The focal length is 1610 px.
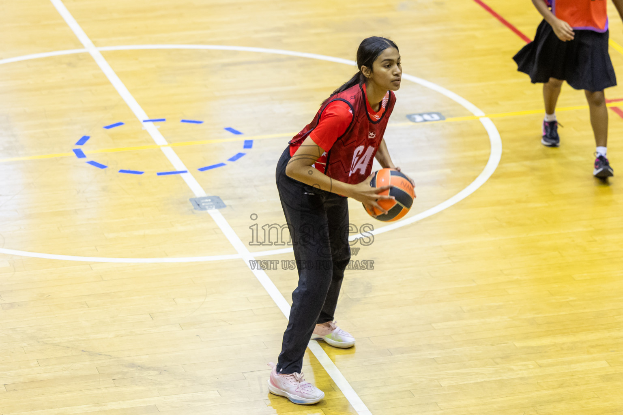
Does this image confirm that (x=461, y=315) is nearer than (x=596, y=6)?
Yes

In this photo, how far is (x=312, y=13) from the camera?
62.0 ft

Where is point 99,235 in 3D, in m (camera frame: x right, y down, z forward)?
(-1.39, 0.18, 10.54)

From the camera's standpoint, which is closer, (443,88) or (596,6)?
(596,6)

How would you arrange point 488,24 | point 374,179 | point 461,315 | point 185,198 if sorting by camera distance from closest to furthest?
point 374,179 → point 461,315 → point 185,198 → point 488,24

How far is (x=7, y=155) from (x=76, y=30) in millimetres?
5334

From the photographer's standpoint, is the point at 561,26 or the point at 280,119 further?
the point at 280,119

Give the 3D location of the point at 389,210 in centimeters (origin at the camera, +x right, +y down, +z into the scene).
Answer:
(36, 2, 735)

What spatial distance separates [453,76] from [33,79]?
404 centimetres

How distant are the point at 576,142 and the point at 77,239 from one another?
4.67 metres

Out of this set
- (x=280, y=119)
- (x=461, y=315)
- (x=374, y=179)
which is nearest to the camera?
(x=374, y=179)

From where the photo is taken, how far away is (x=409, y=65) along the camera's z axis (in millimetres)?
16125

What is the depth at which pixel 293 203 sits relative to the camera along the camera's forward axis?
7367mm

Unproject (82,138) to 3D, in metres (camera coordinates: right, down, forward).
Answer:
(-1.86, -0.56, 13.06)

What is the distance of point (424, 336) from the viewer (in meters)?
8.73

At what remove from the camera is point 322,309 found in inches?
327

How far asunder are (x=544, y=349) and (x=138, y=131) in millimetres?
5689

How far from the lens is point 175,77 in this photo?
15.4m

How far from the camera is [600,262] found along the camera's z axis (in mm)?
10070

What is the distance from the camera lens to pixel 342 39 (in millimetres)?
17328

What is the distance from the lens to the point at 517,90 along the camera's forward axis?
15.0 meters

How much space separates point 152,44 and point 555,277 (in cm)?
807

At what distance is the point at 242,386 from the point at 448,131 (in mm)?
6002
